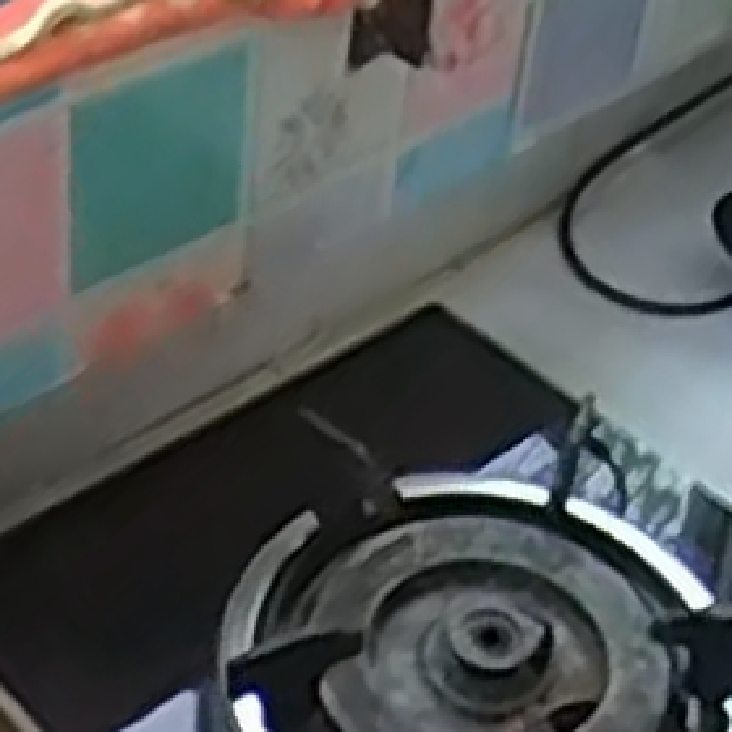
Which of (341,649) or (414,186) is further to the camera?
(414,186)

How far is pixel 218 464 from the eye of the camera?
1.059 meters

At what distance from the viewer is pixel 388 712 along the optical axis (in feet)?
2.388

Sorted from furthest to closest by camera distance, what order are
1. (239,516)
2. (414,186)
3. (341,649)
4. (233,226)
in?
(239,516) → (414,186) → (233,226) → (341,649)

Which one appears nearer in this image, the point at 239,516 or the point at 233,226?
the point at 233,226

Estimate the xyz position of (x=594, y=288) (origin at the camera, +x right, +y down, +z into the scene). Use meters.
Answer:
(0.143, -0.048, 1.137)

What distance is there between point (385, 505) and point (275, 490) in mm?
300

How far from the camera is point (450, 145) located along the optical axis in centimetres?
94.1

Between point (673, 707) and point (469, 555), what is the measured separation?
0.106 m

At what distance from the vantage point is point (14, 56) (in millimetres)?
681

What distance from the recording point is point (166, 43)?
2.406ft

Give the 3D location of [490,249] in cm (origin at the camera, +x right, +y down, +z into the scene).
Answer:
(8.0, -7.5, 116.9)

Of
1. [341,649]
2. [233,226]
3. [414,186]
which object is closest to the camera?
[341,649]

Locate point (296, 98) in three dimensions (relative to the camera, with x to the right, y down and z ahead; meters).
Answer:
(-0.032, -0.122, 0.825)

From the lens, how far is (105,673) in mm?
1088

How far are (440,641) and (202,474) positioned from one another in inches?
13.35

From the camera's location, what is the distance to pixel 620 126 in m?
1.179

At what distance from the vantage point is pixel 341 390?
1032mm

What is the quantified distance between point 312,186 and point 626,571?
0.235 m

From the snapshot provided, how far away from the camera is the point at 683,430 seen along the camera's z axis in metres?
1.040

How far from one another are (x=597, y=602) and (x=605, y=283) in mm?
391

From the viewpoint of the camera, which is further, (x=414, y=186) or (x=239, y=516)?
(x=239, y=516)

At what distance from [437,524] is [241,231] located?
0.542 ft
